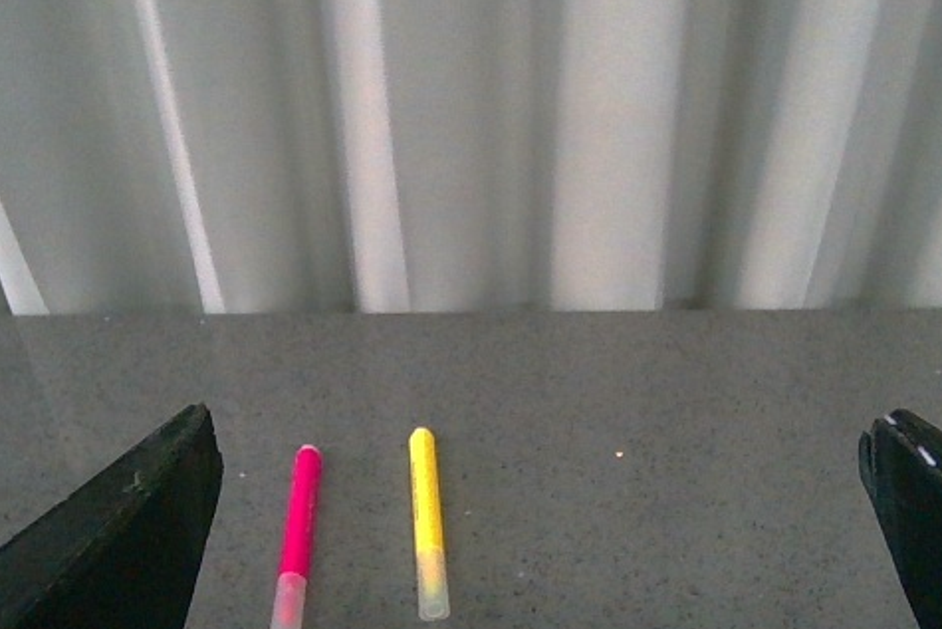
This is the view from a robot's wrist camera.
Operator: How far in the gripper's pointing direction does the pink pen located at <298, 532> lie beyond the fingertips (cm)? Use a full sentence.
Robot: The approach depth from the fingertips to the pink pen located at <298, 532> is about 22.7 cm.
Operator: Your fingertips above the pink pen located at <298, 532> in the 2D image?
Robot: Yes.
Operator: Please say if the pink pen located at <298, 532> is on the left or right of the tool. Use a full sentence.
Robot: With the gripper as reference, the pink pen located at <298, 532> sits to the left.
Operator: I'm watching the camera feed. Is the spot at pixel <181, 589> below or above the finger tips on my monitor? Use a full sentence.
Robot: In the image, the spot at pixel <181, 589> is below the finger tips.
